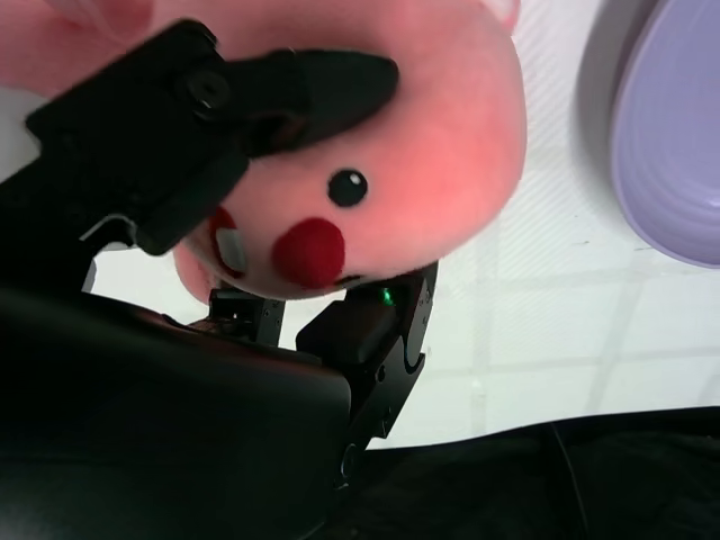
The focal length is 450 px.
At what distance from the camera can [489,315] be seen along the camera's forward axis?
30.0cm

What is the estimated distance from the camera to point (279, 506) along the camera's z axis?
76 millimetres

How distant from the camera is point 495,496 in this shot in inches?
27.93

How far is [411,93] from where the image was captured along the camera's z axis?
103 mm

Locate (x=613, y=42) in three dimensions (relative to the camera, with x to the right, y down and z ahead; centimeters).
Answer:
(10.2, -9.5, 17.9)

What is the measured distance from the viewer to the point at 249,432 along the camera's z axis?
6.9 cm

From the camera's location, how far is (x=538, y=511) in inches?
27.00

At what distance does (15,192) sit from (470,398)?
0.36m

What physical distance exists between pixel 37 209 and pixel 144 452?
0.119ft

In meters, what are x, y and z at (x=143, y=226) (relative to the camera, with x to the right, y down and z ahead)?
(-0.032, -0.007, 0.065)

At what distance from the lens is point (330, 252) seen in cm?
9.7

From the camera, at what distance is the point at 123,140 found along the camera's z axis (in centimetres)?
6.4

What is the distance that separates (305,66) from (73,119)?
3.8 cm

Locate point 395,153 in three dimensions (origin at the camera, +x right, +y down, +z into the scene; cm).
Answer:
(0.7, -2.7, 10.2)

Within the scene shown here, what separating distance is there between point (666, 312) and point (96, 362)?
1.097 feet

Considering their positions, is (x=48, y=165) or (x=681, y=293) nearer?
(x=48, y=165)

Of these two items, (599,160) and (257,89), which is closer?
(257,89)

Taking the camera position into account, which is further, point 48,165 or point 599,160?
point 599,160

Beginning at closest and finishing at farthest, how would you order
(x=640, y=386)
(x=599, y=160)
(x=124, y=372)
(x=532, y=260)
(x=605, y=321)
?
(x=124, y=372) → (x=599, y=160) → (x=532, y=260) → (x=605, y=321) → (x=640, y=386)

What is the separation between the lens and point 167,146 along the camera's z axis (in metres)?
0.07

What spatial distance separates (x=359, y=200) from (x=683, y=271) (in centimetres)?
25.8

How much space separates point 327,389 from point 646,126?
0.19 metres

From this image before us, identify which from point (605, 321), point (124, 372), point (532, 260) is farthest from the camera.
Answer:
point (605, 321)
